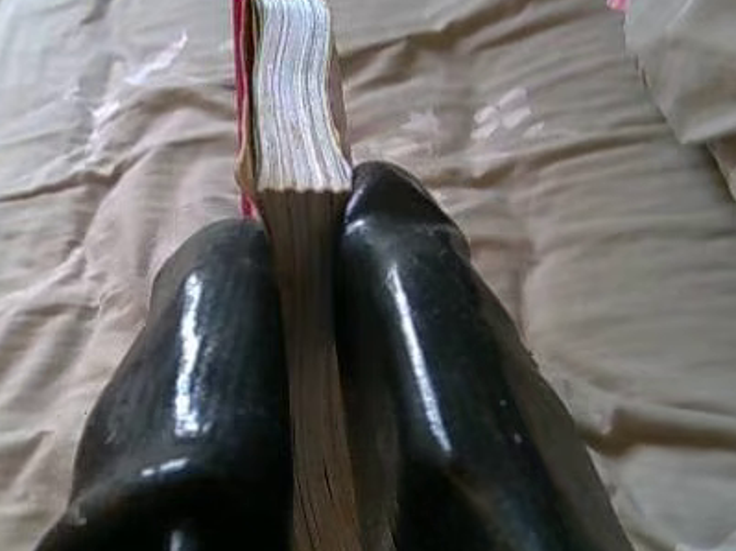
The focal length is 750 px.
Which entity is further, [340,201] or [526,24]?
[526,24]

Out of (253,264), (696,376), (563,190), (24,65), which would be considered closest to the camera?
(253,264)

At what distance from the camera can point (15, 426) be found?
42.6cm

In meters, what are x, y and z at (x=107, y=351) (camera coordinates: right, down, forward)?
(-0.169, 0.049, 0.456)

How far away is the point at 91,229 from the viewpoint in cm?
53.6

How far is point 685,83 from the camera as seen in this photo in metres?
0.450

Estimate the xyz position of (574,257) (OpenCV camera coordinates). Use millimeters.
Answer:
(121, -10, 453)

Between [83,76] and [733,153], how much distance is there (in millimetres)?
538

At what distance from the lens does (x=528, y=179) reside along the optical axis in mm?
500

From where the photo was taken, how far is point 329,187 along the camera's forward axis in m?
0.083

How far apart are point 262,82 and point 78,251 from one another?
468 millimetres

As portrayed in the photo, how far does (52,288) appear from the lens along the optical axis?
0.500m

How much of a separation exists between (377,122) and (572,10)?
0.180 m

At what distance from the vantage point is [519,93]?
556 millimetres

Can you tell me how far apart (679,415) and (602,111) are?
0.778 ft

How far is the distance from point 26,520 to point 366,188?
0.386 meters

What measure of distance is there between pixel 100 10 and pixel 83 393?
1.542 ft

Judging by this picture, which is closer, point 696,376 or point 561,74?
point 696,376

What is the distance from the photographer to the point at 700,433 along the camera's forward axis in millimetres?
361

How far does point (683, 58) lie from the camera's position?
45.1cm

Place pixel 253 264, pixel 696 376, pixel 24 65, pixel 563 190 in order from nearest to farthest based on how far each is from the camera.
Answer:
1. pixel 253 264
2. pixel 696 376
3. pixel 563 190
4. pixel 24 65

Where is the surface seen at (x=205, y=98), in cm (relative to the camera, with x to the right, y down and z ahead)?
(-13.8, -14.8, 61.1)

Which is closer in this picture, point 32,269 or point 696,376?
point 696,376
